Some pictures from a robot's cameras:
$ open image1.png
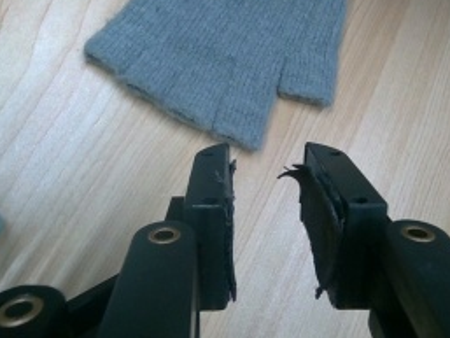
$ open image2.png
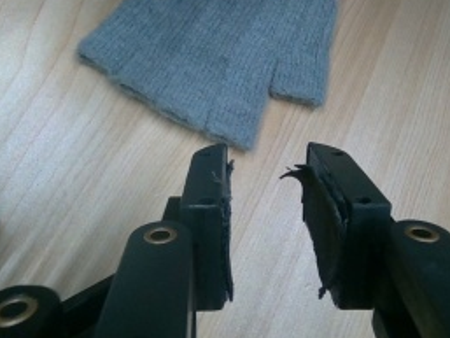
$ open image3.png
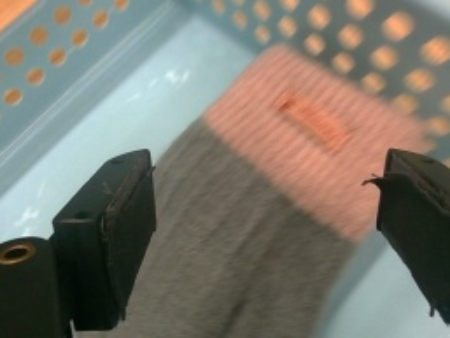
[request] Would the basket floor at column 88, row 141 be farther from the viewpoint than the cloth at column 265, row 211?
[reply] yes
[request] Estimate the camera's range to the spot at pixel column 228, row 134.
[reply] 161 millimetres
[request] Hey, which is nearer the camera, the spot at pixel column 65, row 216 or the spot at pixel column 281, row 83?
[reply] the spot at pixel column 65, row 216
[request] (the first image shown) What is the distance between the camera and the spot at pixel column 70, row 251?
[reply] 152 millimetres
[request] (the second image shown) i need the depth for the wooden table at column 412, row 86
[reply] 219 millimetres
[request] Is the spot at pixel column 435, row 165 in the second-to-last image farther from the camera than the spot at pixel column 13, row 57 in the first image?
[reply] yes
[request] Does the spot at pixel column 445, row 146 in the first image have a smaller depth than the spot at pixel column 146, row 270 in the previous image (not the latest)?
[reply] no
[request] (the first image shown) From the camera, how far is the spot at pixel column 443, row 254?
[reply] 67 millimetres
